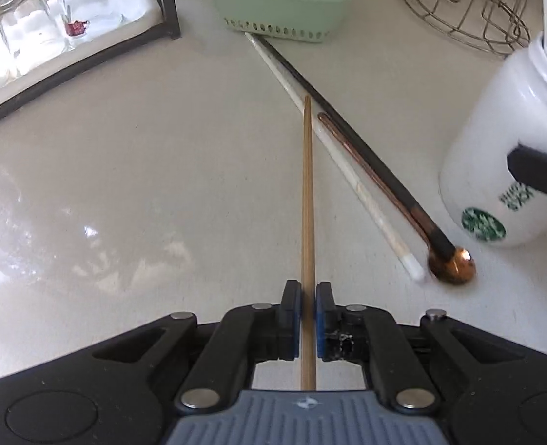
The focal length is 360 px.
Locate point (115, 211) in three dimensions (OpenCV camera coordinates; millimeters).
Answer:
(-105, -6, 227)

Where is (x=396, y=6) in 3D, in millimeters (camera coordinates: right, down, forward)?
(128, -234, 330)

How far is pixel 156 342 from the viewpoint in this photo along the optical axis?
84 mm

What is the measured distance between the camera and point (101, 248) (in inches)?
8.51

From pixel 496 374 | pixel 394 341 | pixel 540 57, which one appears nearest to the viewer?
pixel 496 374

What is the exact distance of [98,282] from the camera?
0.676 feet

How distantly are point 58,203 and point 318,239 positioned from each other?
183 millimetres

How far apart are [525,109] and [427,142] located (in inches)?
4.57

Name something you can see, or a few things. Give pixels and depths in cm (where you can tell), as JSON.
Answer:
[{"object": "loose white chopstick", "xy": [359, 187], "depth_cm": 23.3}, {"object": "pale green basket", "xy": [290, 1], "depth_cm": 23.6}, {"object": "jar", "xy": [505, 152], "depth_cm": 15.5}, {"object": "counter", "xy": [139, 192], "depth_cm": 23.3}, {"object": "wooden chopstick", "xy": [307, 201]}, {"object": "copper-coloured spoon", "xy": [451, 267], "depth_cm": 20.1}]

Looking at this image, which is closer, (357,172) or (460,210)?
(460,210)

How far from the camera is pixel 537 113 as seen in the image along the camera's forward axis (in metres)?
0.130

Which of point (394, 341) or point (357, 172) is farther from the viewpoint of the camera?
point (357, 172)

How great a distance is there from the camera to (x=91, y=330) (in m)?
0.193

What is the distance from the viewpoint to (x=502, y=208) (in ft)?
0.581

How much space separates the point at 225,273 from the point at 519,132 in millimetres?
175

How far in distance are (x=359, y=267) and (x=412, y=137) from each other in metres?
0.111

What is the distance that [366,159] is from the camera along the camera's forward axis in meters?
0.240

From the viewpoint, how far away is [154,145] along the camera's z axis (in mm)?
249
